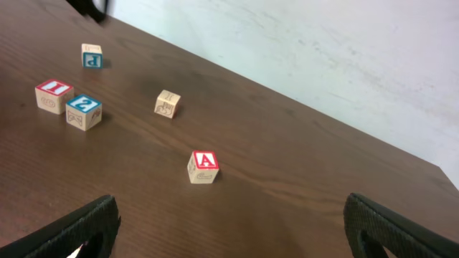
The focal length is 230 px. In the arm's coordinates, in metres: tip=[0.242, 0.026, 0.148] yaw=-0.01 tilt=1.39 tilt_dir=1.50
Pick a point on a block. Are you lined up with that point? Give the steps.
Block: at (54, 92)
Going straight down, the gripper lands: below the image
Error right in the image ≈ -0.189 m
Error up in the image ≈ 0.201 m
Image right, in the arm's axes = (cos(yaw), sin(yaw)) = (cos(-0.01), sin(-0.01)) = (1.000, -0.010)
Image up, in the arm's axes = (-sin(yaw), cos(yaw)) = (0.010, 1.000)
Move = error right × image right + error up × image up = -0.189 × (1.000, -0.010) + 0.201 × (0.010, 1.000) = (-0.187, 0.203) m
New position = tip + move = (0.242, 0.026) + (-0.187, 0.203) = (0.055, 0.229) m
Length of the move = √((-0.187)² + 0.203²) = 0.276 m
Lined up (within 0.02 m)? 0.276 ≥ 0.02, so no
